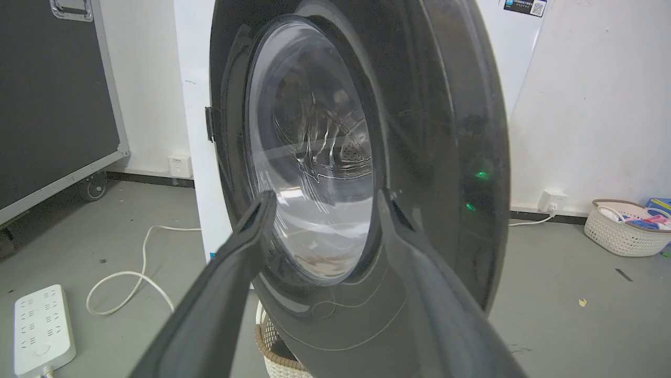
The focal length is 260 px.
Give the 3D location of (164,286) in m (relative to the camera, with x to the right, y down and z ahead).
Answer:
(-0.464, 0.287, 0.702)

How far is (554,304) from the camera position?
2.474 feet

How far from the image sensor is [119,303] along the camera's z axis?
0.64 m

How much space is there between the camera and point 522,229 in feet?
3.65

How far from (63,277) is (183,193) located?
513 mm

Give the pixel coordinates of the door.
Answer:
(446, 132)

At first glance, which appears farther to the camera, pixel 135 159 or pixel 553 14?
pixel 135 159

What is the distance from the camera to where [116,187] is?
115.6 cm

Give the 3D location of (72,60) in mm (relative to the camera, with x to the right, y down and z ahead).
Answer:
(-877, -416, 817)

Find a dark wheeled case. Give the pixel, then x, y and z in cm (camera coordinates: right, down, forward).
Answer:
[52, 105], at (-90.0, -25.1, 77.8)

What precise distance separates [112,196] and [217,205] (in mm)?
875

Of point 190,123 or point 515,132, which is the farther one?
point 515,132

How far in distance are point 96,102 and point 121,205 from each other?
0.41 m

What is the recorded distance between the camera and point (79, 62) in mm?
847

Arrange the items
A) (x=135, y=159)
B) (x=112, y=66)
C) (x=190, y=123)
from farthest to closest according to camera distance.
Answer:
(x=135, y=159) → (x=112, y=66) → (x=190, y=123)

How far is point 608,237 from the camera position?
1004 mm

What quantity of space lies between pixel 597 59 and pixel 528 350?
3.367ft

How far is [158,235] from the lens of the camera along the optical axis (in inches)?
34.95

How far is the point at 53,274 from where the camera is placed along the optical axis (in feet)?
2.28
